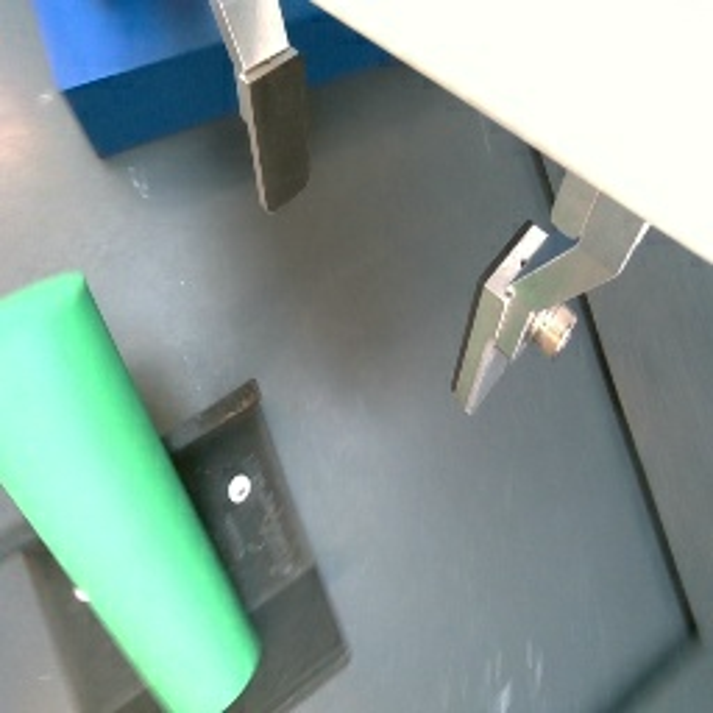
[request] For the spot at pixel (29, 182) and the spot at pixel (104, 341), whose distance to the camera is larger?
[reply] spot at pixel (29, 182)
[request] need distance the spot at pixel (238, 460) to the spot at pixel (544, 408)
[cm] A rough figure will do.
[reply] 19
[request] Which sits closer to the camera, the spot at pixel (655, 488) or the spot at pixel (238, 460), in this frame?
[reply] spot at pixel (238, 460)
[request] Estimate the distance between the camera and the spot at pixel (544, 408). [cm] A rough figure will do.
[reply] 27
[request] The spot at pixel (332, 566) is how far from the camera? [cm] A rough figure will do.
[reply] 24
